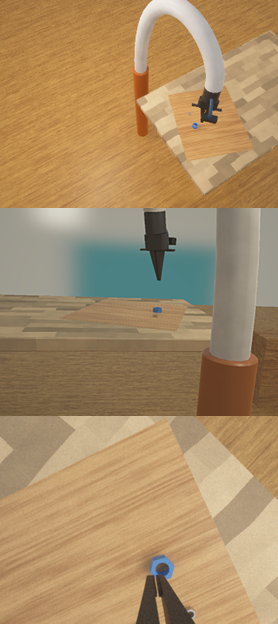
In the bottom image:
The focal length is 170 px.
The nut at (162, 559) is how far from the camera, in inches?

7.6in

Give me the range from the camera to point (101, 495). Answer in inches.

8.0in

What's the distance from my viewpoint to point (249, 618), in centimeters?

21.4cm

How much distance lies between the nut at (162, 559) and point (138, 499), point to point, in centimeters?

7.8cm

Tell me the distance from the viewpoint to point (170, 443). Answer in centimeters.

19.9cm

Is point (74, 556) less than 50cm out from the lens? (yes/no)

yes

